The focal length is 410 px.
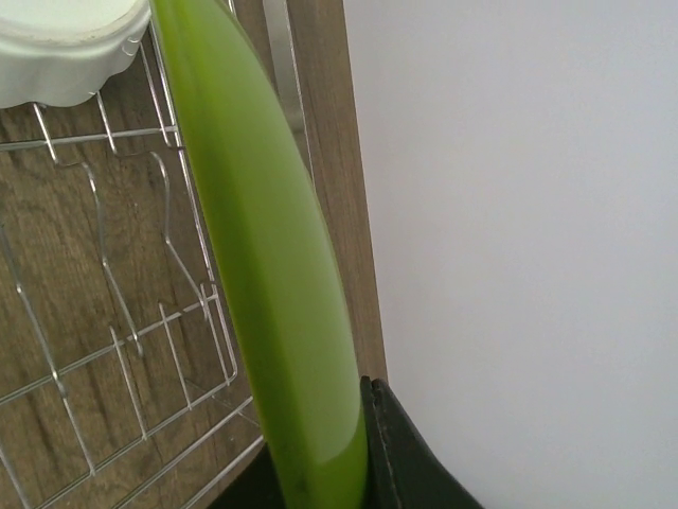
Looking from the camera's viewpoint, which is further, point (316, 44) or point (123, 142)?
point (316, 44)

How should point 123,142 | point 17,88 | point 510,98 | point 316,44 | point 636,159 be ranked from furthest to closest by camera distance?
1. point 316,44
2. point 510,98
3. point 636,159
4. point 123,142
5. point 17,88

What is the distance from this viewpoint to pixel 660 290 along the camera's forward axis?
32.3cm

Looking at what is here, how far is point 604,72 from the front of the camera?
11.92 inches

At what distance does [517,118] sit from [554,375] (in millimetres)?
245

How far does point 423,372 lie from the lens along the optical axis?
0.49 metres

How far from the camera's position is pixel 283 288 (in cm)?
6.0

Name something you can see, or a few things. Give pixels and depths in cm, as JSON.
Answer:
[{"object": "lime-green round plate", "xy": [266, 266], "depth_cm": 5.9}]

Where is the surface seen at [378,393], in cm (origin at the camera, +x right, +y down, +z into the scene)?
(0.8, 2.8, 8.1)

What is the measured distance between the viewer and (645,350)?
13.49 inches

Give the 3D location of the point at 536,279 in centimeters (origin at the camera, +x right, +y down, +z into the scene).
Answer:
(18.4, 2.3, 37.9)

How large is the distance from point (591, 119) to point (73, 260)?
371 millimetres

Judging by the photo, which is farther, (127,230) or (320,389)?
(127,230)

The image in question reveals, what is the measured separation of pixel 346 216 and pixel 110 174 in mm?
242

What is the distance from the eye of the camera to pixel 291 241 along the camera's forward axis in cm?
6.3

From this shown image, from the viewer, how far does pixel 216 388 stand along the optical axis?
313mm

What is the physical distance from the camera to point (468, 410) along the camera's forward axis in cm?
47.2

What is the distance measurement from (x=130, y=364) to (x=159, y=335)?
24mm
